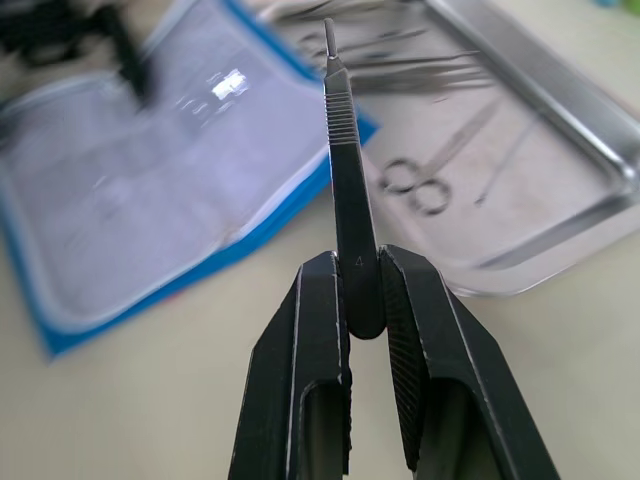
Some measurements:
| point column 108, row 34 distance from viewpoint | 258 millimeters |
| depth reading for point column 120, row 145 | 234 millimeters |
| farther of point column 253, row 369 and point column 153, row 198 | point column 153, row 198 |
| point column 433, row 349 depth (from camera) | 62 millimeters |
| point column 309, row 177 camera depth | 197 millimeters |
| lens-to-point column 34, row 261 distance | 192 millimeters |
